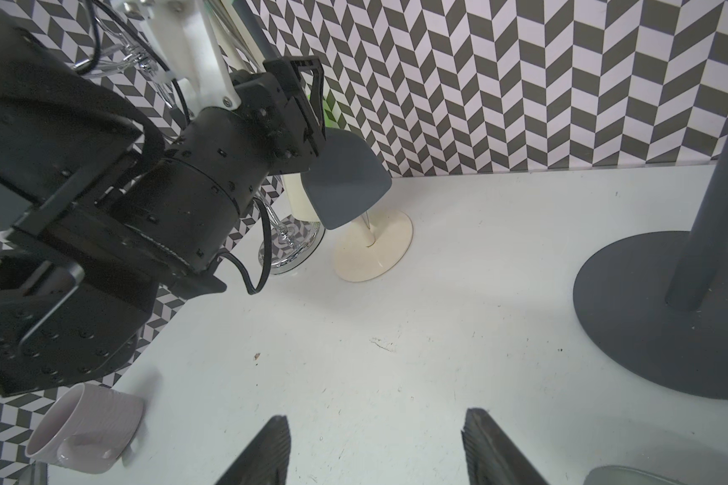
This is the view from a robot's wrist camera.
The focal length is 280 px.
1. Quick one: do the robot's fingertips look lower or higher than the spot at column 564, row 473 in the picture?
The robot's fingertips are higher in the picture.
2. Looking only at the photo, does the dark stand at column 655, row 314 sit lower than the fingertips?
No.
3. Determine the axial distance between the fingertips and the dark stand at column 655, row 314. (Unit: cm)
12.4 cm or so.
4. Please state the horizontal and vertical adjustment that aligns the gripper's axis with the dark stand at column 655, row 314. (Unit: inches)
It's 9.4 in right and 1.9 in down in the gripper's frame.
